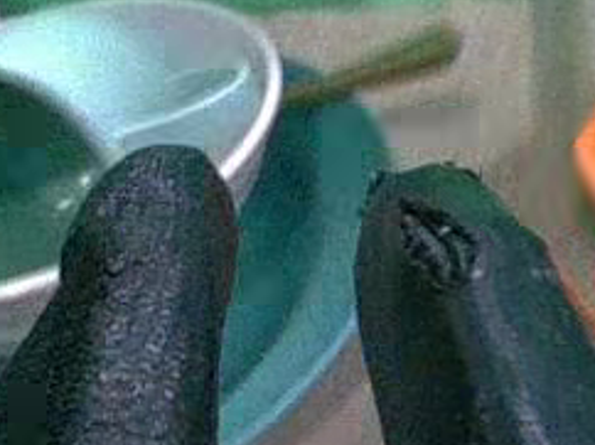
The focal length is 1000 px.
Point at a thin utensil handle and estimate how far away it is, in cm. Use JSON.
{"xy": [431, 47], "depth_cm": 31.8}
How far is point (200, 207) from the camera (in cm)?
8.5
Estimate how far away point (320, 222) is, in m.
0.296
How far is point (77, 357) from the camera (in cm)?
6.8
